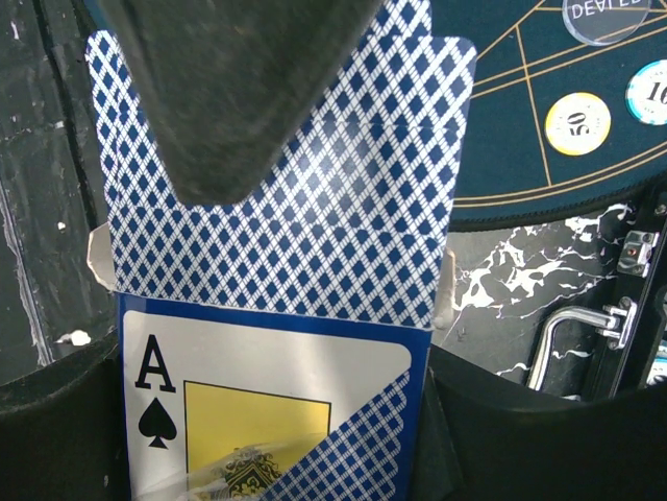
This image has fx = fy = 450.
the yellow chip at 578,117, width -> 1.6 inches.
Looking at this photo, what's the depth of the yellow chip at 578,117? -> 11.7 inches.
